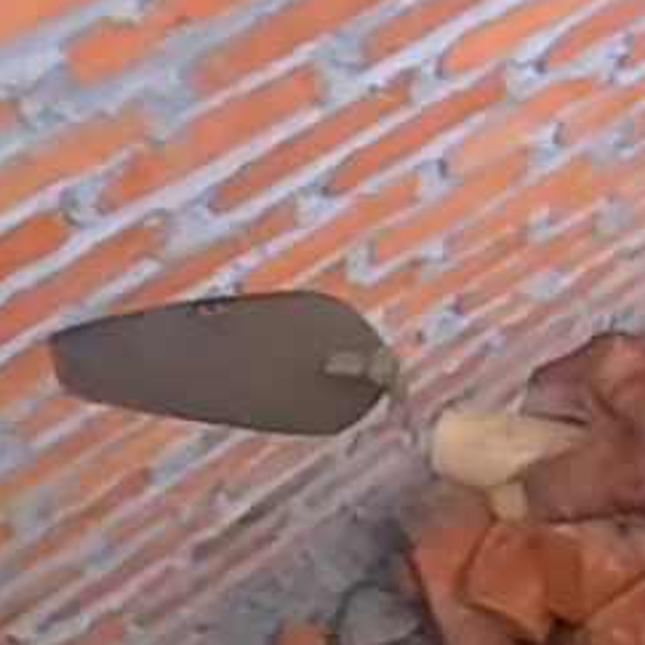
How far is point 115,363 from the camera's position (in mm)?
654

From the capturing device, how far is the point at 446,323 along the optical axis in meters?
1.28

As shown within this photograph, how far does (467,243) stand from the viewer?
3.960 feet

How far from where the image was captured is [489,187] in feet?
3.78

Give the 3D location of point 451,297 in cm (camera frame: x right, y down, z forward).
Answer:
(10.6, -2.1, 125.6)

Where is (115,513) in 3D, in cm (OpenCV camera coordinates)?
(-15.1, 13.9, 118.9)

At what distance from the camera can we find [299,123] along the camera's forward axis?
0.94 m

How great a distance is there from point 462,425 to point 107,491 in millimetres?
591

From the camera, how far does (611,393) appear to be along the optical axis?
55.8cm

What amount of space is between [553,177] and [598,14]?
7.25 inches

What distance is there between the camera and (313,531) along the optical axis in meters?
1.45

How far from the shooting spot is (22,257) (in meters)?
0.87

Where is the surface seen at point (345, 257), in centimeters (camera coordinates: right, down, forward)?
(1.6, -4.7, 109.7)

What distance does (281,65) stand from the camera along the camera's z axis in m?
0.88
